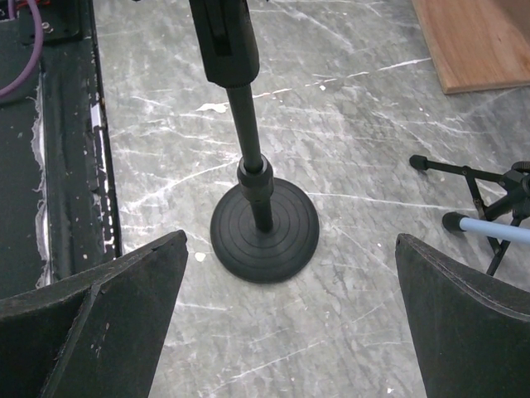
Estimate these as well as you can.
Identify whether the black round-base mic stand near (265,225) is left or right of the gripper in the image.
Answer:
left
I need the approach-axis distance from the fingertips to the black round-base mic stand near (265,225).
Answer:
117 millimeters
